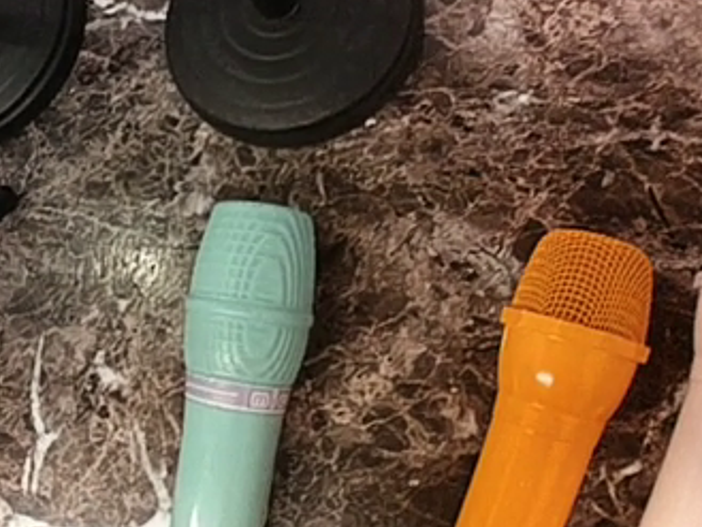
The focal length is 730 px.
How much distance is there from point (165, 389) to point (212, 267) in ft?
0.225

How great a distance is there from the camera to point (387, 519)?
0.257 m

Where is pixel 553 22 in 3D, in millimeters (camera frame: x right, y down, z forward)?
(82, -93, 273)

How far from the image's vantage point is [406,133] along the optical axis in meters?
0.279

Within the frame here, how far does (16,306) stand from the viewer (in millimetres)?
303

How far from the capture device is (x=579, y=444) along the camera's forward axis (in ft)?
0.701

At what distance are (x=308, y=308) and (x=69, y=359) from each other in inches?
4.59

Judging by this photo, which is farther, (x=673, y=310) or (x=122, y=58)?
(x=122, y=58)

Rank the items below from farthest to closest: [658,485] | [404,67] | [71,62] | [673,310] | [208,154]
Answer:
[71,62]
[208,154]
[404,67]
[673,310]
[658,485]

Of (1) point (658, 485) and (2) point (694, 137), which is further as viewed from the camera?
(2) point (694, 137)

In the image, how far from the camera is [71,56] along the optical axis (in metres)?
0.314

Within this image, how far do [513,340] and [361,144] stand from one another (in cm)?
10.3

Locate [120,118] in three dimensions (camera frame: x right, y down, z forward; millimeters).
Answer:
(-101, -64, 306)

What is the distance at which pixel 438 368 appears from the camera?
0.262 m

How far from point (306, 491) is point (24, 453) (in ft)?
0.420

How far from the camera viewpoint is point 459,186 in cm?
27.1

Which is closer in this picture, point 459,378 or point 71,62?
point 459,378

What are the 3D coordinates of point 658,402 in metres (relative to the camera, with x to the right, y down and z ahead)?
(0.110, 0.049, 0.244)

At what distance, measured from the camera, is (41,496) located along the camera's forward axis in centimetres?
28.6

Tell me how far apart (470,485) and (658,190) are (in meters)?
0.125

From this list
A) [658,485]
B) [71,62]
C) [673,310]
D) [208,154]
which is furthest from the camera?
[71,62]

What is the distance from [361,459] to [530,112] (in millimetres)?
143

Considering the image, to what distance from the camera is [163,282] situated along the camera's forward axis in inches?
11.40
